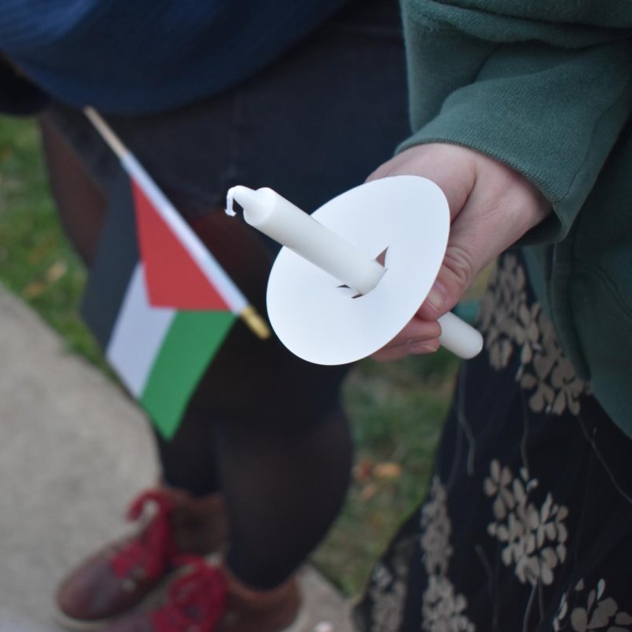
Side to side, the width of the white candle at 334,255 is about 1.5 centimeters.
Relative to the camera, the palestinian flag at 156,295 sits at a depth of 94.4 centimeters.
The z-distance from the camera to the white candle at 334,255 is 61.3 centimeters.
